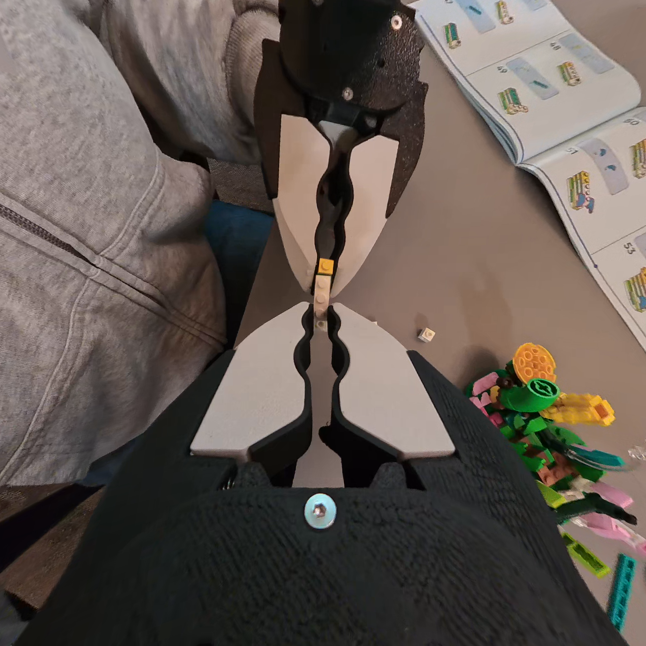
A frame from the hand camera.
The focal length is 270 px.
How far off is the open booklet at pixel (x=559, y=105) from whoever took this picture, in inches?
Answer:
9.3
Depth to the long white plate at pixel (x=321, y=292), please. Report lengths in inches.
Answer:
5.9
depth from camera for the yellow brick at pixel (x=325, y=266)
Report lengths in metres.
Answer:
0.150
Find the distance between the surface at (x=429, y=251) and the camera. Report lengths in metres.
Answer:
0.232
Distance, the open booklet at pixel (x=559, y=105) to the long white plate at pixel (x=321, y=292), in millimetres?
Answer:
284
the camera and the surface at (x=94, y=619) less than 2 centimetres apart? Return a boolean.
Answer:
false
